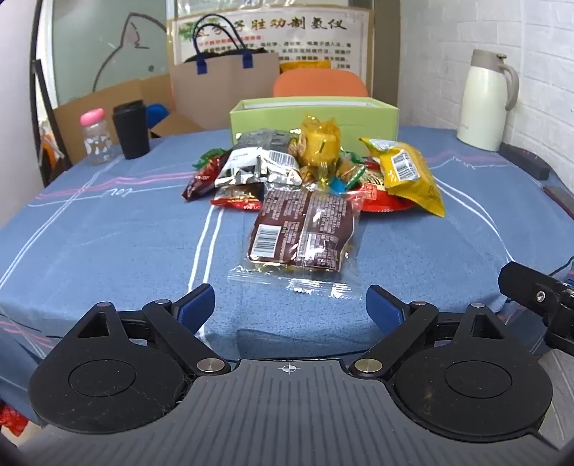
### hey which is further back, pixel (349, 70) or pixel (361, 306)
pixel (349, 70)

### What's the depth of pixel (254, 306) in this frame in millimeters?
194 mm

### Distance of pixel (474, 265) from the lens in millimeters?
215 mm

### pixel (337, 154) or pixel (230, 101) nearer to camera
pixel (337, 154)

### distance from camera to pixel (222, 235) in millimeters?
271 mm

